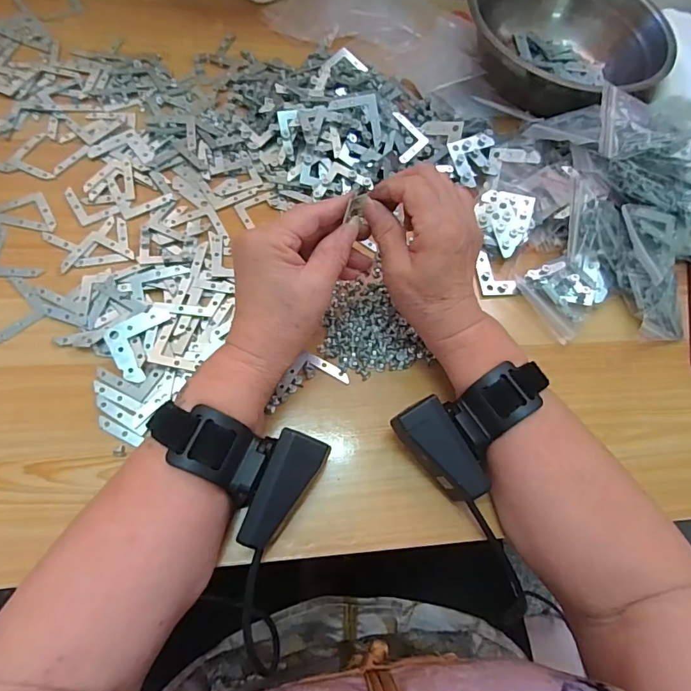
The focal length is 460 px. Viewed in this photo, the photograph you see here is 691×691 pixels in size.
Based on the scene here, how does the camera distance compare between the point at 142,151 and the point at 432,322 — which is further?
the point at 142,151

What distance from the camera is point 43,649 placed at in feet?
0.725

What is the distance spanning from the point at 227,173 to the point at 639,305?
376 millimetres

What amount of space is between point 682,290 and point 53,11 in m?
0.698

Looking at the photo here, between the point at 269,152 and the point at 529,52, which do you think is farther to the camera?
the point at 529,52

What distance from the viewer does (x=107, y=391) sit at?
1.085 feet

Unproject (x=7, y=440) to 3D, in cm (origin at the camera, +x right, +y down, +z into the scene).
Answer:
(-22.2, 6.2, 31.8)

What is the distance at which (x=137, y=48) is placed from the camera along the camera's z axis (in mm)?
486

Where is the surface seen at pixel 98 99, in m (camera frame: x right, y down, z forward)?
(-0.235, -0.235, 0.449)

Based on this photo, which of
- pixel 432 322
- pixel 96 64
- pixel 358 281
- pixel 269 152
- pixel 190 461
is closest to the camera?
pixel 190 461

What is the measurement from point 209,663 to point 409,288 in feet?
1.122

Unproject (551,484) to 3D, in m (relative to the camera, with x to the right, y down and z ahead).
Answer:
(0.124, 0.083, 0.274)

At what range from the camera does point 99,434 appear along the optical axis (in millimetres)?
320

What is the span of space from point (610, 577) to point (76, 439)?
0.340 meters

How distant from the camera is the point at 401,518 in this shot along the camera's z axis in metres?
0.312

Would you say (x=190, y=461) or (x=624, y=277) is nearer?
(x=190, y=461)

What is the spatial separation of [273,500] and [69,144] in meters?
0.370

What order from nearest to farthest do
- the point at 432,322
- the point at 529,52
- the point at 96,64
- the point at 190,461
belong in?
1. the point at 190,461
2. the point at 432,322
3. the point at 96,64
4. the point at 529,52

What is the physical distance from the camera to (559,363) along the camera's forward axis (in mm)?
372

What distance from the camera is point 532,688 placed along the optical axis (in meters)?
0.189

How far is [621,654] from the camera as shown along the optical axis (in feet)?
0.814

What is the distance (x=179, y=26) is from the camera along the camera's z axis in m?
0.510

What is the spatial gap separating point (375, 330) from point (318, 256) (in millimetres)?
92
